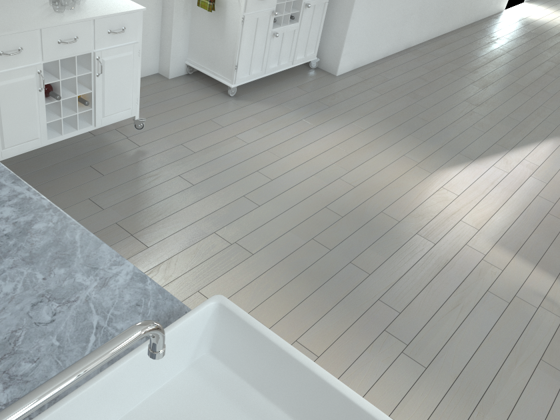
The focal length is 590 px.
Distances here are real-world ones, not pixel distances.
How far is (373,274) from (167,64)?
2.51 m

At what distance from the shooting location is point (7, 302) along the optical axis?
1.38 m

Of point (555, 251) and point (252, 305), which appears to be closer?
point (252, 305)

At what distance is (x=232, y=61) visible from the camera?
14.6 feet

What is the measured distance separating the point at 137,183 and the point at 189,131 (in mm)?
741

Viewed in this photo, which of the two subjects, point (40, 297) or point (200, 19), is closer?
point (40, 297)

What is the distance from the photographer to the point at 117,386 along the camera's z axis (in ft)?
4.07

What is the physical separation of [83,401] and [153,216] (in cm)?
215

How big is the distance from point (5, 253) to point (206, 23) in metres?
3.36

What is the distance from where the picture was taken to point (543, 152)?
4.81m

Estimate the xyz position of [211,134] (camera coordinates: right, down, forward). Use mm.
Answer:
(-475, -527, 4111)

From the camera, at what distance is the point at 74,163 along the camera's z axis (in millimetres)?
3549

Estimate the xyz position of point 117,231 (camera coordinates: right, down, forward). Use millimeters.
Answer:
(-858, 114, 3114)

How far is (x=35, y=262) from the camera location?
1.50 m

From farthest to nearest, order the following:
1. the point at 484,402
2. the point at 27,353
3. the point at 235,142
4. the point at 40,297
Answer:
1. the point at 235,142
2. the point at 484,402
3. the point at 40,297
4. the point at 27,353

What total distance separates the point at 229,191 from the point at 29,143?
45.1 inches

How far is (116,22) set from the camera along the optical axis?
319 cm

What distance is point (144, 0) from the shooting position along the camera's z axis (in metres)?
4.29

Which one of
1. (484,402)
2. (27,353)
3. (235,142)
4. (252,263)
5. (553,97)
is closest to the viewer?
(27,353)

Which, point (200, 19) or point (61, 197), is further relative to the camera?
point (200, 19)

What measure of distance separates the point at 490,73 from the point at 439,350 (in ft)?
13.6

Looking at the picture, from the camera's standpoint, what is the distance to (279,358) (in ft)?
4.43

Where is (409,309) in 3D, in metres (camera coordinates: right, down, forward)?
(0.66, 0.51, 3.02)
